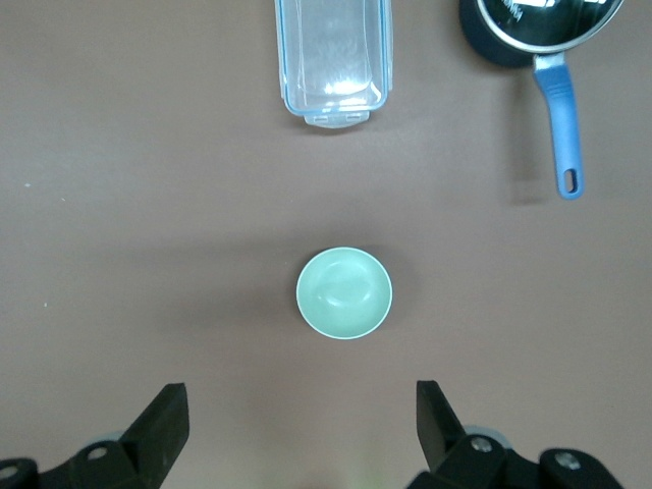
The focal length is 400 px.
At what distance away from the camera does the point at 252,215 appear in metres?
0.594

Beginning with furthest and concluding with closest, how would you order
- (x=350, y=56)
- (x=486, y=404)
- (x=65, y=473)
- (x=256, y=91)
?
(x=486, y=404)
(x=256, y=91)
(x=350, y=56)
(x=65, y=473)

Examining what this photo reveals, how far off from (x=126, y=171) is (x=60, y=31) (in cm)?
21.6

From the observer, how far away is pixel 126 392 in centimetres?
65.2

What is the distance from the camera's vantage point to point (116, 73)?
570 mm

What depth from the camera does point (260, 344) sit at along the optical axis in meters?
0.627

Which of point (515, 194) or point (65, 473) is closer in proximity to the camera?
point (65, 473)

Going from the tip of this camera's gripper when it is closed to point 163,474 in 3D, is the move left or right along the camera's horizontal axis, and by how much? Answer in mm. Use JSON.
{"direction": "left", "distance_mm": 43}

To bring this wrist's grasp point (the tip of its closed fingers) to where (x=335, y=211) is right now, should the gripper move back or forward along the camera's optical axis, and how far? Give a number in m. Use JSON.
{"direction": "forward", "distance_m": 0.423}

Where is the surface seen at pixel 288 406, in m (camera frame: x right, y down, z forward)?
(-0.065, 0.262, 0.641)

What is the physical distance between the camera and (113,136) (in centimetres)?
58.5

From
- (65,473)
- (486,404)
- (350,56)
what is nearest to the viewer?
(65,473)

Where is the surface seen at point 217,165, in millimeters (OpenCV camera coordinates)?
(-165, -119, 583)

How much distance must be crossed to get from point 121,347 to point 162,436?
1.952 ft

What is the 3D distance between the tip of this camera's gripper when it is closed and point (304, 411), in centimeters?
52.1

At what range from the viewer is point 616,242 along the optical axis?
568 millimetres

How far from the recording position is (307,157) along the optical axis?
0.575 metres

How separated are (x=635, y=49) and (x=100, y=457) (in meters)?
0.709

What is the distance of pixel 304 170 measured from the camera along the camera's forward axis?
0.579 m

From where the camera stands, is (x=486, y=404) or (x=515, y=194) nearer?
(x=515, y=194)

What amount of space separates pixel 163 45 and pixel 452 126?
42.9 centimetres

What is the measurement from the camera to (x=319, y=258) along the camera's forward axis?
22.78 inches

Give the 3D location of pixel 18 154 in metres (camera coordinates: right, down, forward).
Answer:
(-0.474, -0.141, 0.598)

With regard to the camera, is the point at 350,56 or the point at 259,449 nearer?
the point at 350,56

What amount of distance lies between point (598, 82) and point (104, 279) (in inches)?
30.79

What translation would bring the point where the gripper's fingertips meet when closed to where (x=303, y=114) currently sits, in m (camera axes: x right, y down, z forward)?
(-0.022, -0.229, 0.342)

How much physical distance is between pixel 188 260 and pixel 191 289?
0.047 m
